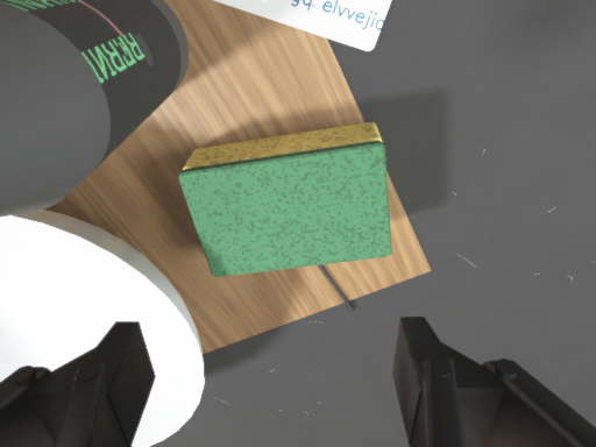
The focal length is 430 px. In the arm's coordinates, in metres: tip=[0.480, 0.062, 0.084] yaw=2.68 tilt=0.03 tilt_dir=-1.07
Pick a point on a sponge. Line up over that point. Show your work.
Sponge: at (290, 200)
Going straight down, the gripper lands at: (287, 192)
Gap right in the image ≈ 0.001 m
Gap up in the image ≈ -0.005 m
Image right, in the arm's axes = (cos(yaw), sin(yaw)) = (cos(2.68), sin(2.68)) = (-0.895, 0.445)
Image up, in the arm's axes = (-sin(yaw), cos(yaw)) = (-0.445, -0.895)
Move = gap right × image right + gap up × image up = 0.001 × (-0.895, 0.445) + (-0.005) × (-0.445, -0.895) = (0.001, 0.005) m
New position = tip + move = (0.480, 0.062) + (0.001, 0.005) = (0.481, 0.067) m
Length of the move = √(0.001² + 0.005²) = 0.005 m
Lined up to begin with (within 0.02 m)? 0.005 < 0.02, so yes
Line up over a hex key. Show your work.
Hex key: at (335, 286)
Going straight down, the gripper lands at: (287, 192)
Gap right in the image ≈ 0.027 m
Gap up in the image ≈ -0.083 m
Image right, in the arm's axes = (cos(yaw), sin(yaw)) = (cos(2.68), sin(2.68)) = (-0.895, 0.445)
Image up, in the arm's axes = (-sin(yaw), cos(yaw)) = (-0.445, -0.895)
Move = gap right × image right + gap up × image up = 0.027 × (-0.895, 0.445) + (-0.083) × (-0.445, -0.895) = (0.013, 0.086) m
New position = tip + move = (0.480, 0.062) + (0.013, 0.086) = (0.493, 0.148) m
Length of the move = √(0.013² + 0.086²) = 0.087 m
Lined up to begin with (within 0.02 m)? 0.087 ≥ 0.02, so no
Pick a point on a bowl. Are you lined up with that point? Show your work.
Bowl: at (85, 300)
Going straight down, the gripper lands at: (287, 192)
Gap right in the image ≈ -0.137 m
Gap up in the image ≈ -0.094 m
Image right, in the arm's axes = (cos(yaw), sin(yaw)) = (cos(2.68), sin(2.68)) = (-0.895, 0.445)
Image up, in the arm's axes = (-sin(yaw), cos(yaw)) = (-0.445, -0.895)
Move = gap right × image right + gap up × image up = -0.137 × (-0.895, 0.445) + (-0.094) × (-0.445, -0.895) = (0.164, 0.023) m
New position = tip + move = (0.480, 0.062) + (0.164, 0.023) = (0.644, 0.085) m
Length of the move = √(0.164² + 0.023²) = 0.166 m
Lined up (within 0.02 m)? 0.166 ≥ 0.02, so no
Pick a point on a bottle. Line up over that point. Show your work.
Bottle: at (77, 89)
Going straight down, the gripper lands at: (287, 192)
Gap right in the image ≈ -0.047 m
Gap up in the image ≈ 0.068 m
Image right, in the arm's axes = (cos(yaw), sin(yaw)) = (cos(2.68), sin(2.68)) = (-0.895, 0.445)
Image up, in the arm's axes = (-sin(yaw), cos(yaw)) = (-0.445, -0.895)
Move = gap right × image right + gap up × image up = -0.047 × (-0.895, 0.445) + 0.068 × (-0.445, -0.895) = (0.012, -0.082) m
New position = tip + move = (0.480, 0.062) + (0.012, -0.082) = (0.492, -0.020) m
Length of the move = √(0.012² + (-0.082)²) = 0.083 m
Lined up to begin with (within 0.02 m)? 0.083 ≥ 0.02, so no
